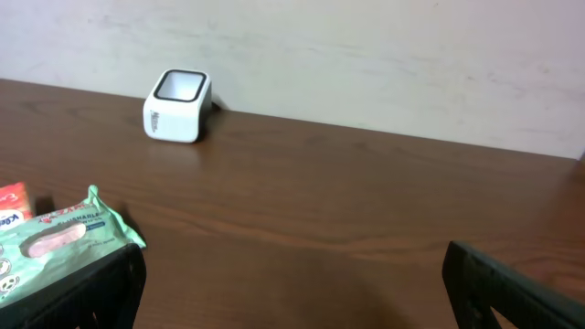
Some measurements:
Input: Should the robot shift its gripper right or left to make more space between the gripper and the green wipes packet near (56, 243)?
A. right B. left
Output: A
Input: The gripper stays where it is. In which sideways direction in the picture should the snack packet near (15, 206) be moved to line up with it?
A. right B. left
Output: A
